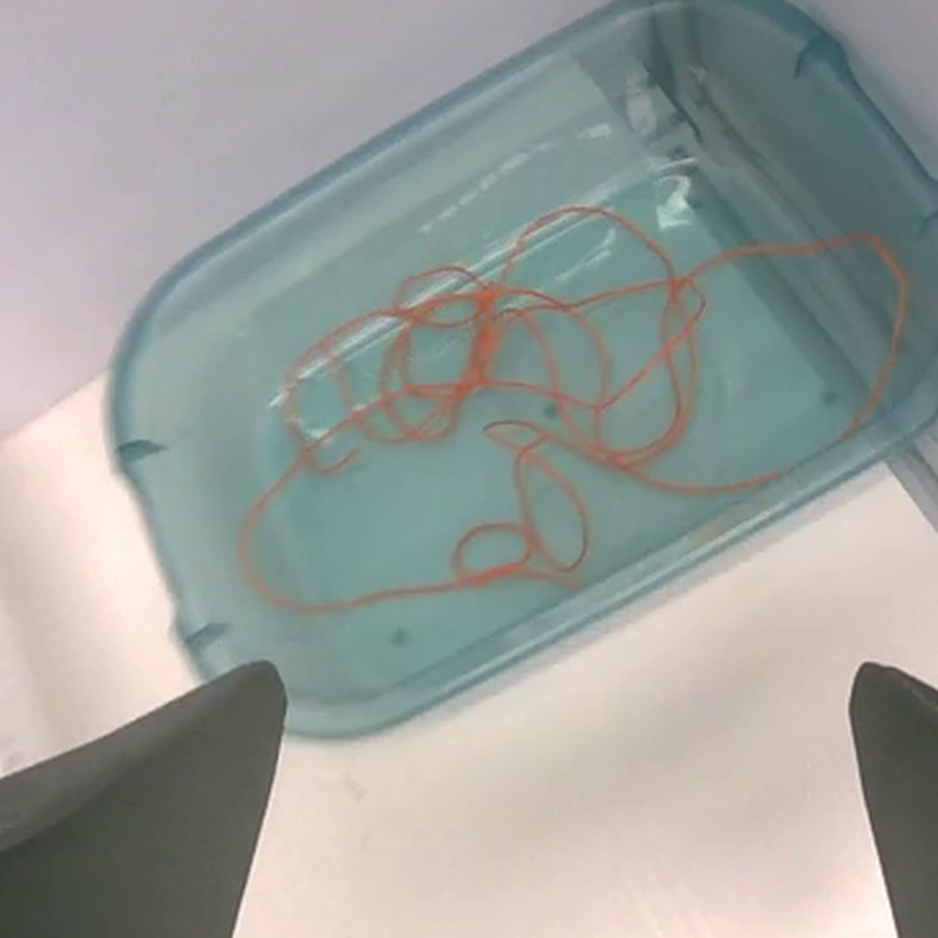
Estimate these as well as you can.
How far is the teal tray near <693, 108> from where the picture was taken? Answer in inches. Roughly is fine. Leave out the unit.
21
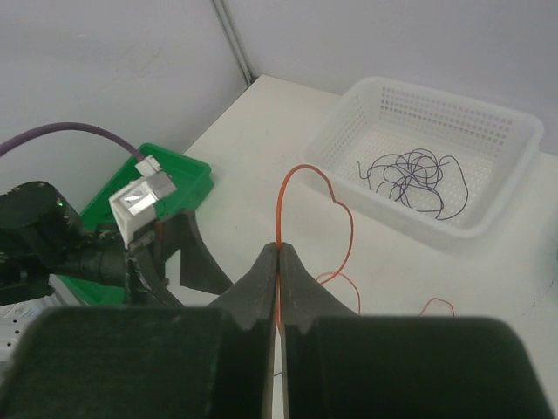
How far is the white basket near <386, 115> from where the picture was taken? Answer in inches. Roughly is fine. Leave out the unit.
29
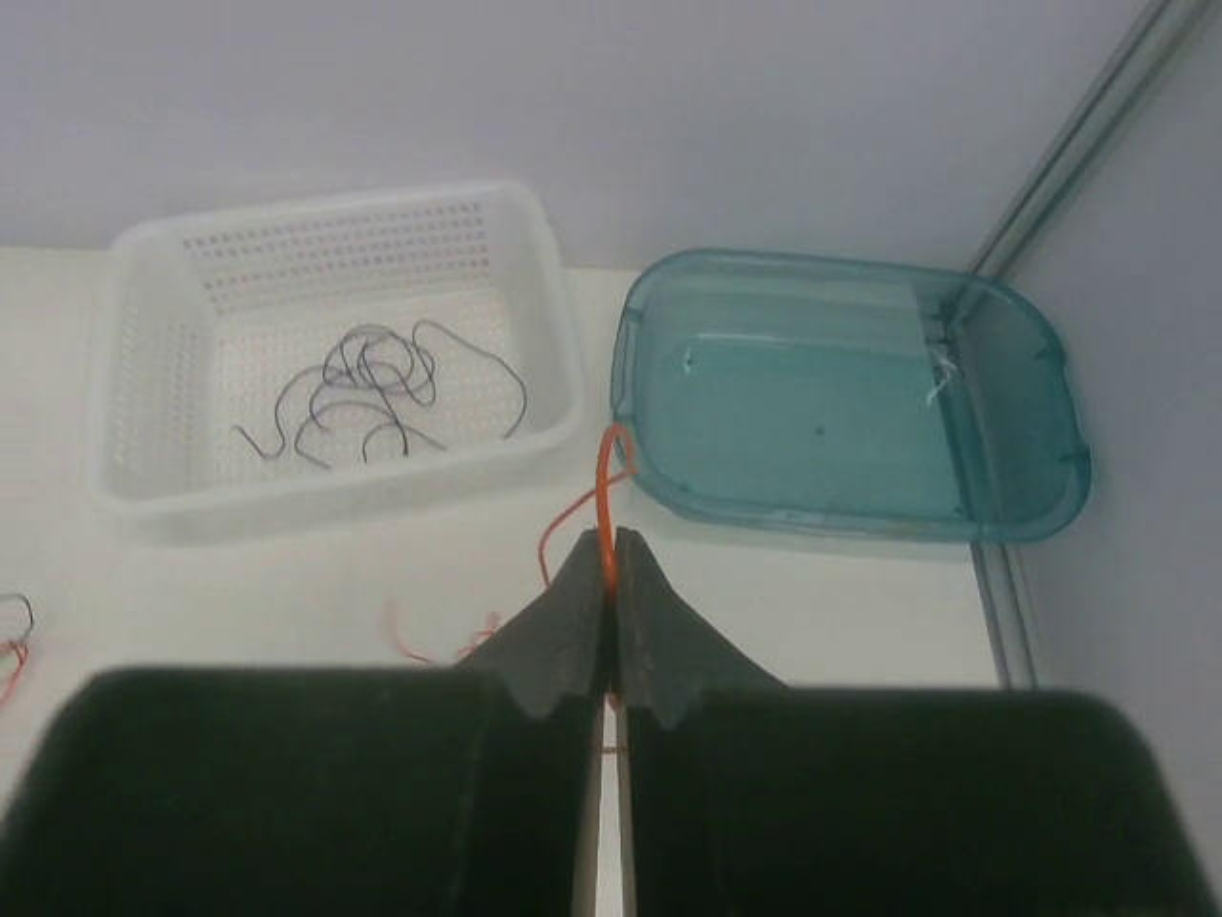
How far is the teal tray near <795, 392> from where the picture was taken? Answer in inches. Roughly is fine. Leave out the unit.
27
